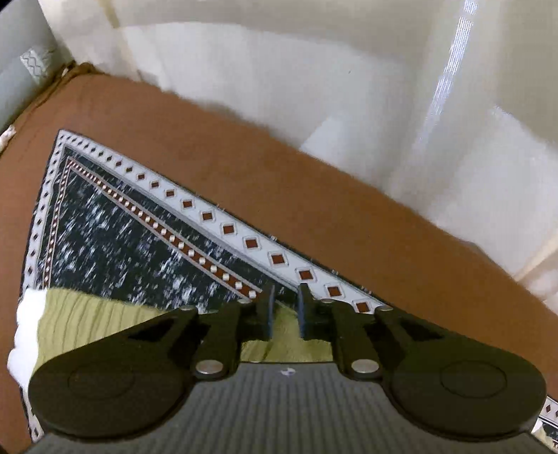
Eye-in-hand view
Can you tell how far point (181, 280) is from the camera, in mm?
182 mm or so.
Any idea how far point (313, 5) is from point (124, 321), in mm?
Looks like 265 mm.
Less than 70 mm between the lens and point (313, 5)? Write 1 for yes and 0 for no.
0
